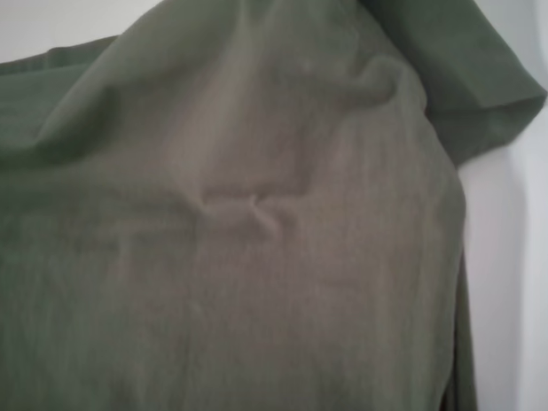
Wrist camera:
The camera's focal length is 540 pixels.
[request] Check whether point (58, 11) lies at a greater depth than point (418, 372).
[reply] yes
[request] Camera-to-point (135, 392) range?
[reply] The camera is 23.6 cm from point (135, 392).
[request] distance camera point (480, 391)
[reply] The depth is 18.8 cm.
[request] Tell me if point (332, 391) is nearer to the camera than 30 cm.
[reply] yes
